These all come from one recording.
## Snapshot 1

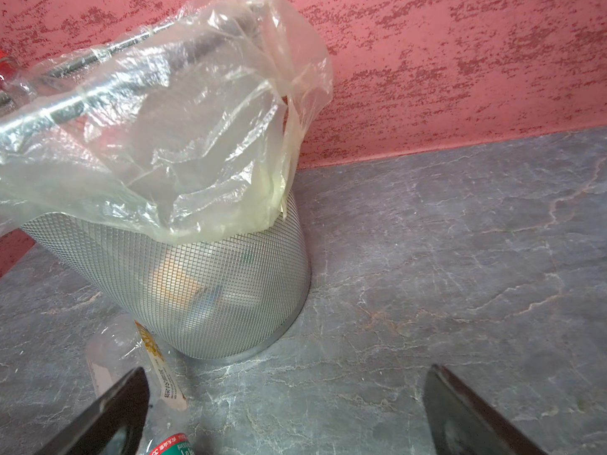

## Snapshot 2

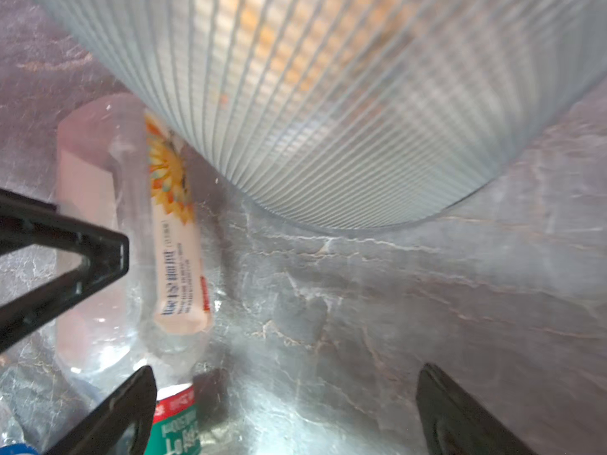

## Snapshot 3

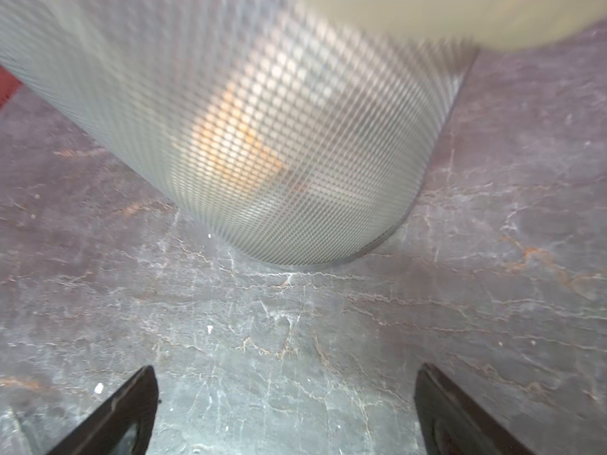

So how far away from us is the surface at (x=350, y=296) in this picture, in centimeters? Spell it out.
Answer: Twenty-two centimetres.
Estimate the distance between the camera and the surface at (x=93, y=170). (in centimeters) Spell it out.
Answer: Thirty-three centimetres.
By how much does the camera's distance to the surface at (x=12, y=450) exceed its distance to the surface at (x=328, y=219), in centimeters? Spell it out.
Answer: Six centimetres.
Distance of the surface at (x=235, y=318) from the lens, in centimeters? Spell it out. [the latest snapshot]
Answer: Twenty-three centimetres.
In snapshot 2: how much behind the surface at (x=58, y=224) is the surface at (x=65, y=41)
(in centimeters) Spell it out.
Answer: Nineteen centimetres.
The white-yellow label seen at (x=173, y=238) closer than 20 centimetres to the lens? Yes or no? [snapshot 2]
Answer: Yes.
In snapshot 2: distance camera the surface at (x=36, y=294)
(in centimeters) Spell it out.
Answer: Eight centimetres.
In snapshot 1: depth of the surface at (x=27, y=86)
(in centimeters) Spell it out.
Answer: Twenty-six centimetres.
